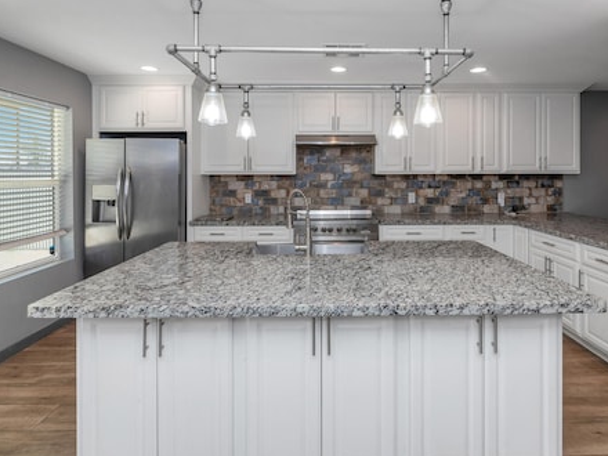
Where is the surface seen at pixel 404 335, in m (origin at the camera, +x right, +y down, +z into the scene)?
(0.37, 0.40, 1.86)

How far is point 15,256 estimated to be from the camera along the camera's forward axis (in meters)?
3.89

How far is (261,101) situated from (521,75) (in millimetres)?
2416

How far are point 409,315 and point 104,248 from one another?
129 inches

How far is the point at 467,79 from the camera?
14.9 feet

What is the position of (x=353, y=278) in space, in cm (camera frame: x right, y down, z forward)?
(20, 21, 206)

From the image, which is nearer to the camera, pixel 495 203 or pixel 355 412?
pixel 355 412

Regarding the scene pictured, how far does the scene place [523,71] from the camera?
164 inches

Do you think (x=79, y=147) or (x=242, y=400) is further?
(x=79, y=147)

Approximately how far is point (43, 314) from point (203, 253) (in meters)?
1.08

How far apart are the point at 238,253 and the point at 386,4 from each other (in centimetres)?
157

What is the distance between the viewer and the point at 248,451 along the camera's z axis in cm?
190

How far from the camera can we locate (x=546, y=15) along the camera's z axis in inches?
111

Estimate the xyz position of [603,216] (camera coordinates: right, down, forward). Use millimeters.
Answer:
(3160, -123, 5131)

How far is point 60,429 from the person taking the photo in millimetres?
2576

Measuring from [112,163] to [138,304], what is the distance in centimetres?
289

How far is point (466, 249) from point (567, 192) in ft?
10.3

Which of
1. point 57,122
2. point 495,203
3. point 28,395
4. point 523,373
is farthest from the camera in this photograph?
point 495,203

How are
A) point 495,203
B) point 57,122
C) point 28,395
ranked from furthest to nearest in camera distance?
point 495,203 > point 57,122 > point 28,395

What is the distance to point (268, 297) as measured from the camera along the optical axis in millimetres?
1761

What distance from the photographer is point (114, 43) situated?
3.49 m

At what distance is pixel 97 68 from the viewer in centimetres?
426
